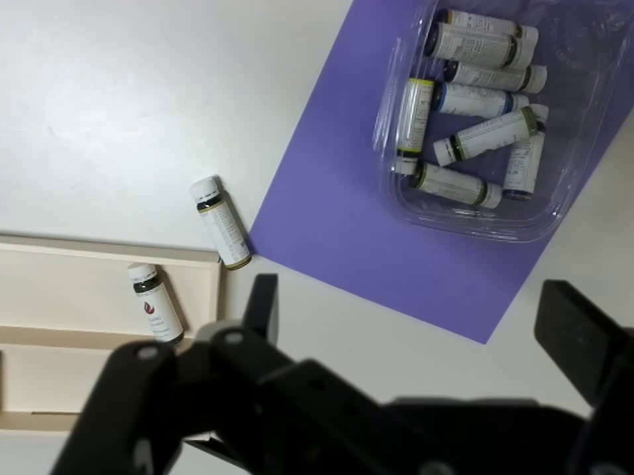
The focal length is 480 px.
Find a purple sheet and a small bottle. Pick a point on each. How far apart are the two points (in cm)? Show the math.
Purple sheet: pixel (442, 276), depth ~ 45.7 cm
Small bottle: pixel (151, 292), depth ~ 40.8 cm
Difference in the image plane ~ 25.7 cm
Depth difference = 45.7 - 40.8 = 4.9 cm
Straight-line distance = sqrt(difference in the image plane**2 + depth difference**2) = sqrt(25.7**2 + 4.9**2) = 26.2 cm
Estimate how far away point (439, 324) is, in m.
0.47
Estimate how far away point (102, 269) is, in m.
0.42
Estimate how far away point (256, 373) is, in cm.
10.2
